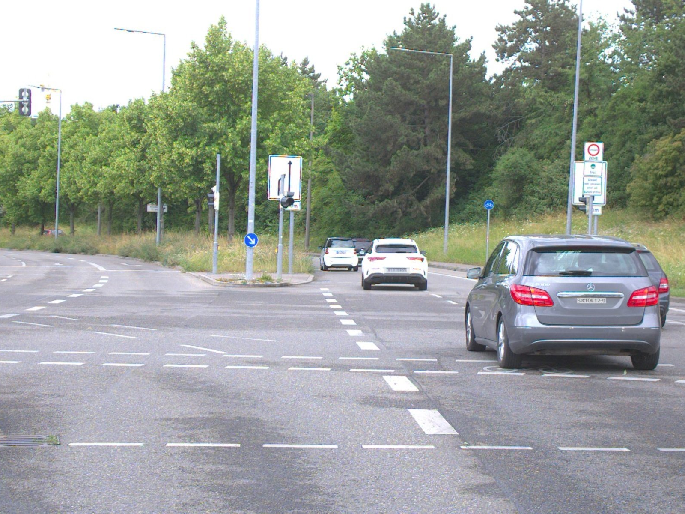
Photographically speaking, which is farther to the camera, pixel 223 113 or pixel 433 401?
pixel 223 113

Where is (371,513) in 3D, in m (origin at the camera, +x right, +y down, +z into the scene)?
(0.16, 1.39, 8.03)

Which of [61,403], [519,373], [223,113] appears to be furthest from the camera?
[223,113]

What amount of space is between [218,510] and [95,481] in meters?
1.18

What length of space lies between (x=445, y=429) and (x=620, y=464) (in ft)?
6.18

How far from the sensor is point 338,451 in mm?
10108

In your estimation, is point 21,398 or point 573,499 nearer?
point 573,499

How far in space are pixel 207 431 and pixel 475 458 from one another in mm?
2374

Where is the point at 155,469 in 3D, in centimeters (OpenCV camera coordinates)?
(-120, 135, 939)

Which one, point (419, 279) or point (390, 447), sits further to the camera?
point (419, 279)

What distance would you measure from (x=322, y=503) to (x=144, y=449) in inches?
90.3

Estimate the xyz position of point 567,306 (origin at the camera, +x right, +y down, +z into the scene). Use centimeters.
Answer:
(238, 52, 1559)

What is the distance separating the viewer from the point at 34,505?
8.08m

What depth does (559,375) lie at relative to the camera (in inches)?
634

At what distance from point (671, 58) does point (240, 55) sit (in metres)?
26.8

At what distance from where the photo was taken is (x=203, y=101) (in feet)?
205

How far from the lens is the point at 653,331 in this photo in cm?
1557

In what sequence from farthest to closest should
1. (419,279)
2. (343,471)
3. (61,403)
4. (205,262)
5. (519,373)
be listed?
1. (205,262)
2. (419,279)
3. (519,373)
4. (61,403)
5. (343,471)

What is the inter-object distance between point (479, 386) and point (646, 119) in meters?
67.4

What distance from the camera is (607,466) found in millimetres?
9745

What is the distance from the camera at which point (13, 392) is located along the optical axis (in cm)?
1322

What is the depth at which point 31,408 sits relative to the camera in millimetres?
12160

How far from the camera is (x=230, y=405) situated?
12.6 metres
